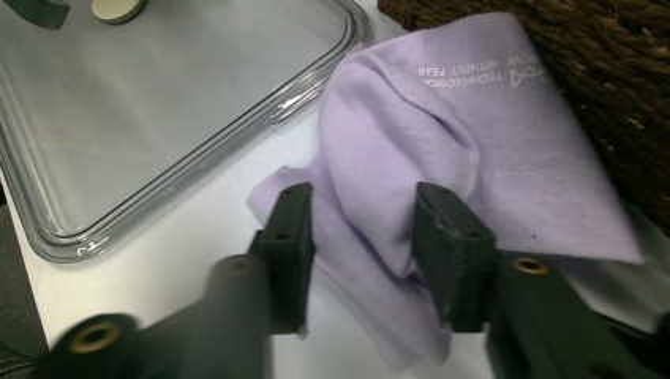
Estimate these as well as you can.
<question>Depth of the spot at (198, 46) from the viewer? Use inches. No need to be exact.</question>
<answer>8 inches.</answer>
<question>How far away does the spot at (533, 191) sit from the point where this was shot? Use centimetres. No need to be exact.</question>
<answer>Somewhere near 11 centimetres.</answer>
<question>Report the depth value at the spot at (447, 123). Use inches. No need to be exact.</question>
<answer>Looks like 4 inches.</answer>
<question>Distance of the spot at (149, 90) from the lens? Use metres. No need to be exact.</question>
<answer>Roughly 0.19 metres.</answer>
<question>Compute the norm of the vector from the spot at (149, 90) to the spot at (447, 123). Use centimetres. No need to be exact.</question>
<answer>Looks like 17 centimetres.</answer>
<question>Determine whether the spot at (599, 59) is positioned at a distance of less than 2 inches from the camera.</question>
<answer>no</answer>
